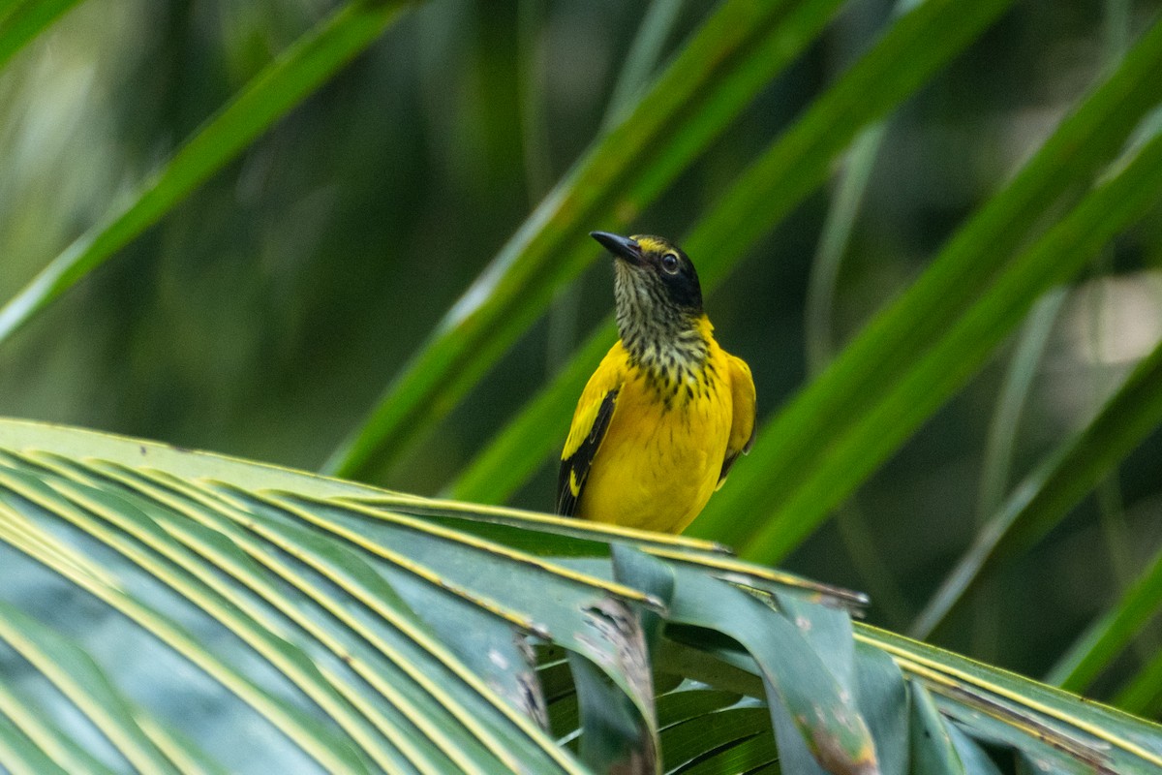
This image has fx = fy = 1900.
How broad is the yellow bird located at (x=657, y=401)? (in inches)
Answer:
approx. 2.7 inches
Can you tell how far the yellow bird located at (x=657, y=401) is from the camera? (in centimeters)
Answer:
approx. 75.6 centimeters
